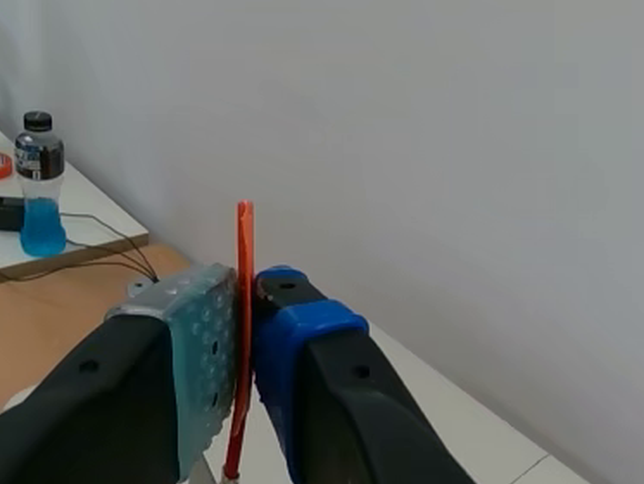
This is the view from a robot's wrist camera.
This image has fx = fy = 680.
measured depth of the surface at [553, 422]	27 in.
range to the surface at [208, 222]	42 in.
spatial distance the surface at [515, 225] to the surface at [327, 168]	10 in.
